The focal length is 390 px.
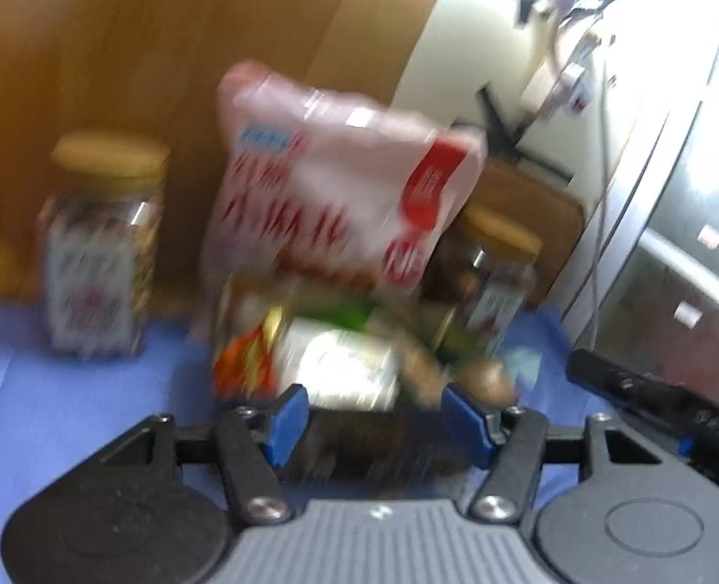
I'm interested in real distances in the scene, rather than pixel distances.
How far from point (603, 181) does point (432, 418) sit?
1.709ft

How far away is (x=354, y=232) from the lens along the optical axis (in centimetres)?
30.2

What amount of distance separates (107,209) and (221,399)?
15.0 centimetres

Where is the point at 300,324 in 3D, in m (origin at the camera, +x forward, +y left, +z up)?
(0.282, 0.043, -0.024)

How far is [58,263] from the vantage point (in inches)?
7.88

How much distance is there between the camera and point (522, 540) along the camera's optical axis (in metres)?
0.047

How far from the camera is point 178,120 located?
0.270m

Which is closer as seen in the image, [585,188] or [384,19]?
[384,19]

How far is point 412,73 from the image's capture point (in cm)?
32.8

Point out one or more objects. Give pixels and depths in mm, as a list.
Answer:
- big pink-and-white bag (339, 188): 289 mm
- blue cloth (59, 370): 222 mm
- gold-lidded jar (100, 251): 214 mm
- power strip (569, 74): 306 mm
- wooden panel (162, 74): 243 mm

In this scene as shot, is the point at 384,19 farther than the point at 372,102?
No

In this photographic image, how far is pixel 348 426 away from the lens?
0.680 feet

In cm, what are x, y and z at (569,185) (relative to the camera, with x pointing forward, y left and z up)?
(48.7, -30.1, 15.6)

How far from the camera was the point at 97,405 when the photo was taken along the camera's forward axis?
0.216 metres

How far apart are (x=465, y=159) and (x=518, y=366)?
26.2 cm

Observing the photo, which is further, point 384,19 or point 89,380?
point 384,19

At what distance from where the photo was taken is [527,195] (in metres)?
0.437

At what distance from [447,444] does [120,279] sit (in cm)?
25.1
